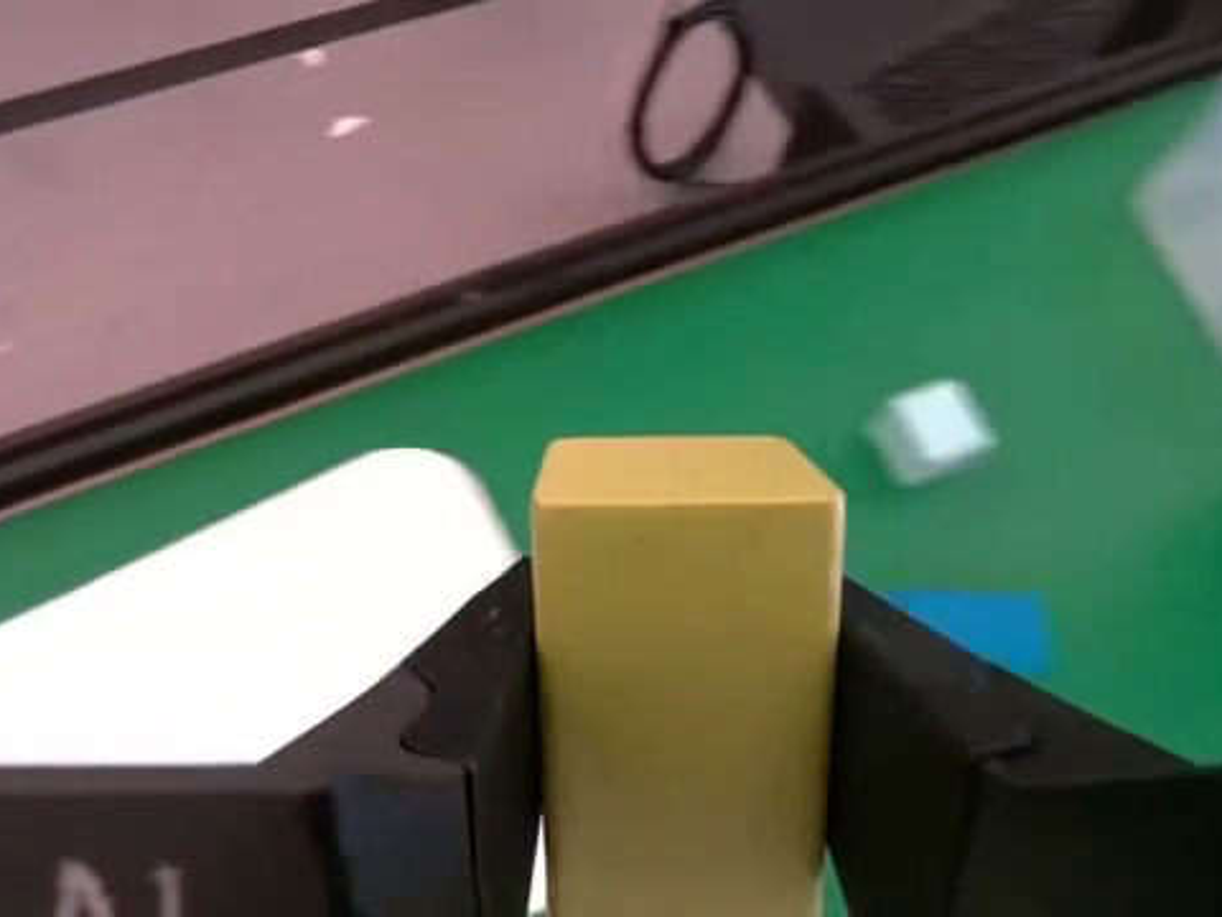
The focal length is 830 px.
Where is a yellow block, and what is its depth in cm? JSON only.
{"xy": [688, 526], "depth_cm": 7.5}
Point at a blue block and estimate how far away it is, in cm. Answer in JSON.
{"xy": [994, 622], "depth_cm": 31.5}
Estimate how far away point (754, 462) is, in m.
0.088
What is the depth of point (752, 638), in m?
0.076
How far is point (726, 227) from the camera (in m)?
0.371
